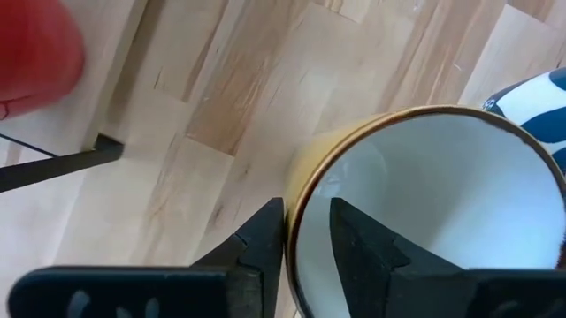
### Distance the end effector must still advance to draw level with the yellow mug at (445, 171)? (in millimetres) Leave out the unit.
14

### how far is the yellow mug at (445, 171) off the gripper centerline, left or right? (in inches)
right 2.2

